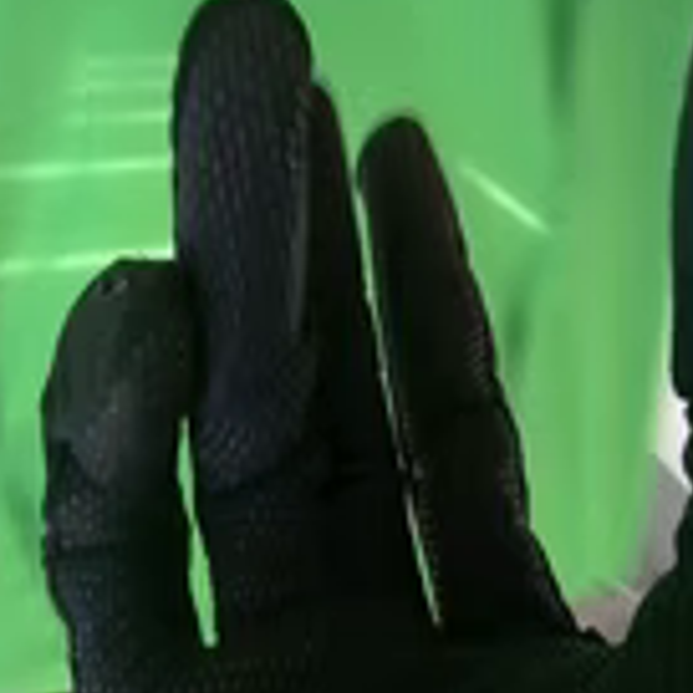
How far into the scene is the point at (486, 58), counting from the camera, in metres? 1.16
camera to the point at (649, 512) distance pls
In metres, please. 1.51
quick check: the point at (68, 124) or the point at (649, 73) closer to cam? point at (68, 124)
